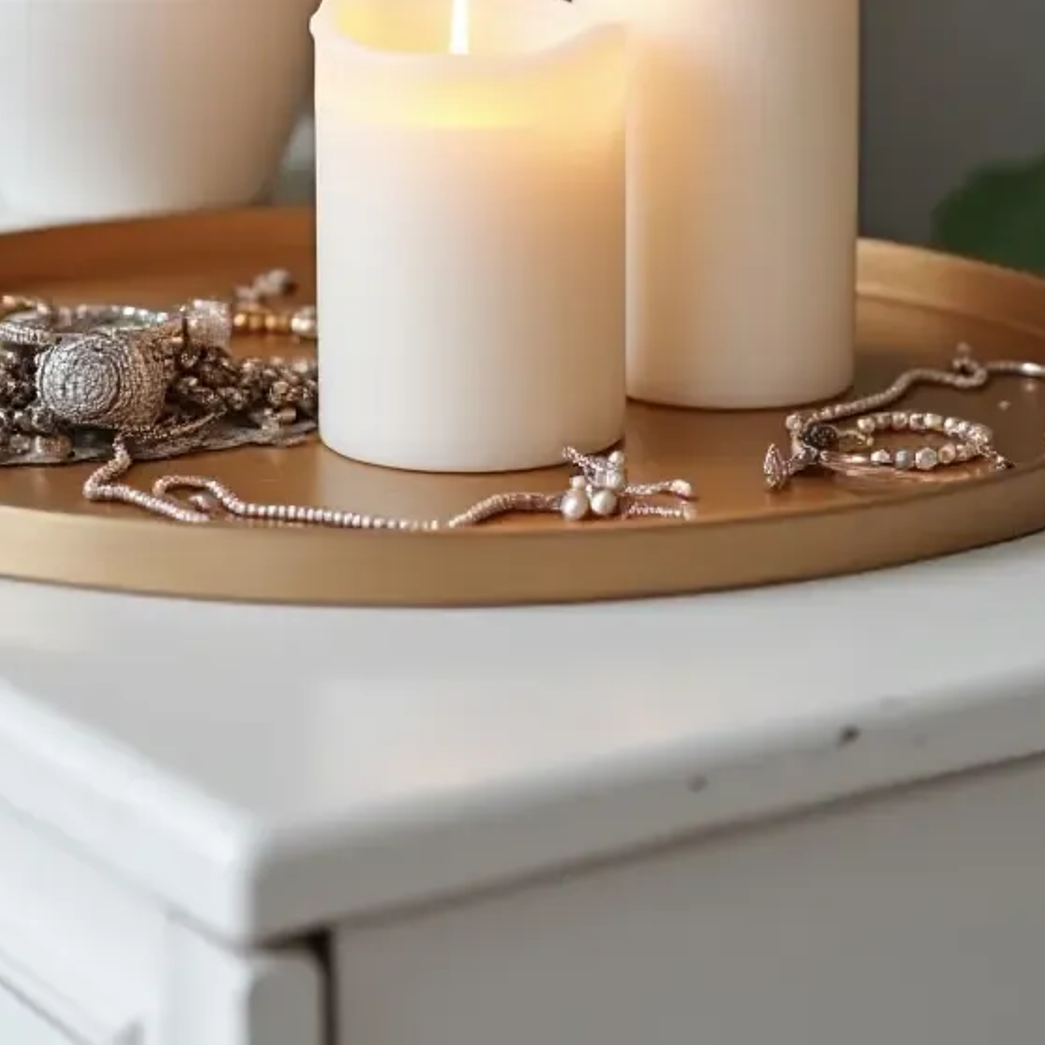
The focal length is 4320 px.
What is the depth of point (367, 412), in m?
1.009
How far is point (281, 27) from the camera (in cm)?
138.3
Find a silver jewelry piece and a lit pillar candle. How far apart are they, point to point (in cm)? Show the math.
Silver jewelry piece: at (572, 504), depth: about 95.8 cm
Lit pillar candle: at (727, 60), depth: about 103.8 cm
Gap in the image plane: about 10.7 cm
Depth gap = 103.8 - 95.8 = 8.0 cm
Distance = sqrt(gap in the image plane^2 + depth gap^2) = sqrt(10.7^2 + 8.0^2) = 13.4 cm
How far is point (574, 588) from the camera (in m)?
0.923
